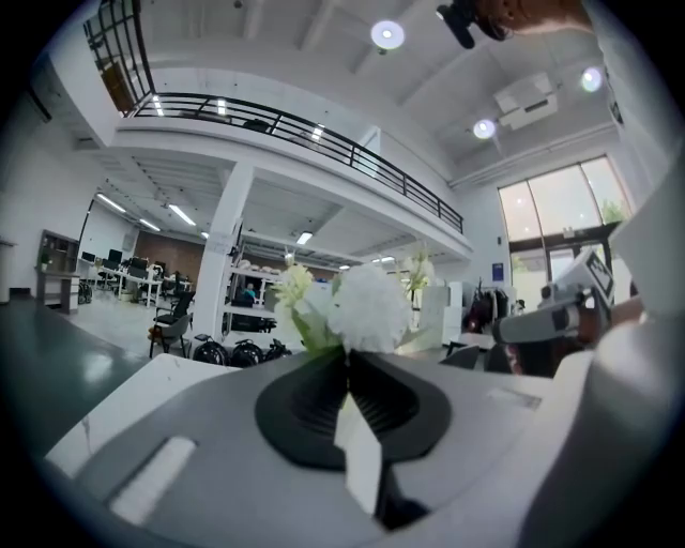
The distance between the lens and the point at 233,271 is 153.2 centimeters.
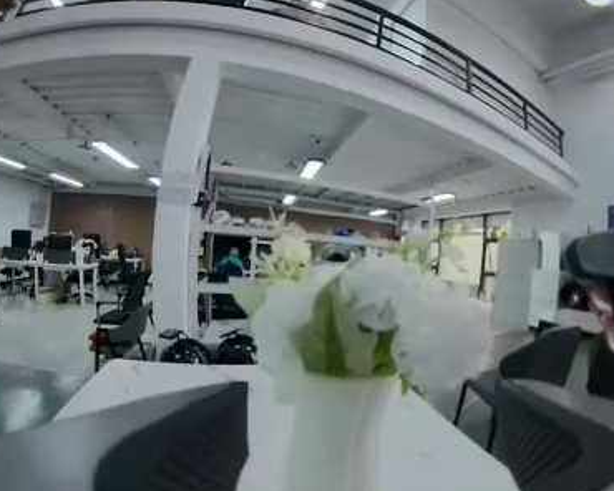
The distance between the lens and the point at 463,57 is 235.6 centimeters.
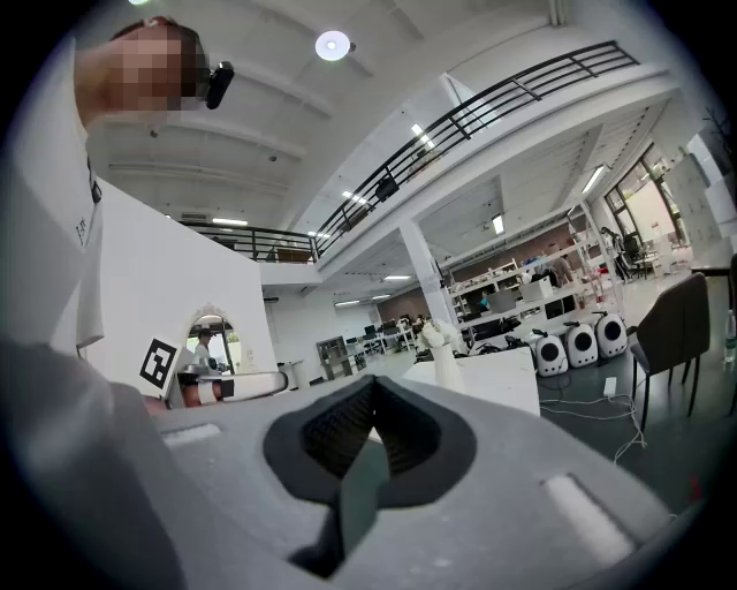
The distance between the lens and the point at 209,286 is 123.0 centimeters.
